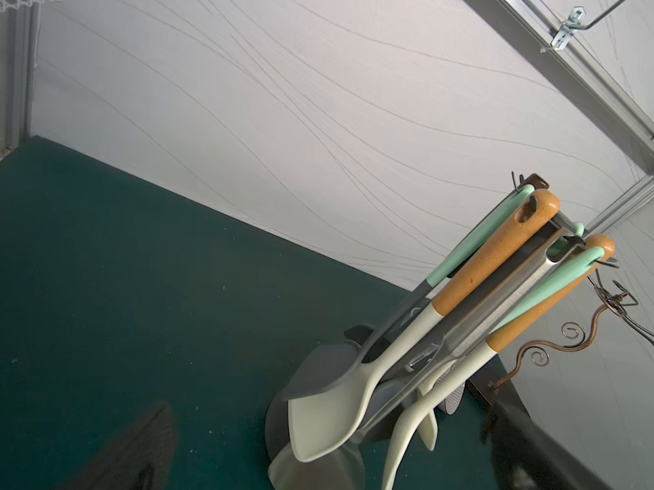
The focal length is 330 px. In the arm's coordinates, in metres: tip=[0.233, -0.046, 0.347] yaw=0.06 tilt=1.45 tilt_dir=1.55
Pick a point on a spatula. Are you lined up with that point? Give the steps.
Spatula: pixel (520, 330)
Spot straight below the gripper: below the picture
Gap right in the picture ~ 0.202 m
Gap up in the picture ~ 0.135 m
Picture right, in the arm's axes = (cos(yaw), sin(yaw)) = (cos(0.06), sin(0.06)) = (0.998, 0.060)
Picture up, in the arm's axes = (-sin(yaw), cos(yaw)) = (-0.060, 0.998)
Move = gap right * picture right + gap up * picture up = 0.202 * (0.998, 0.060) + 0.135 * (-0.060, 0.998) = (0.193, 0.147) m
Target = tip + move = (0.233, -0.046) + (0.193, 0.147) = (0.426, 0.101) m
Distance to move = sqrt(0.193**2 + 0.147**2) = 0.243 m
Lined up (within 0.02 m)? 0.243 >= 0.02, so no
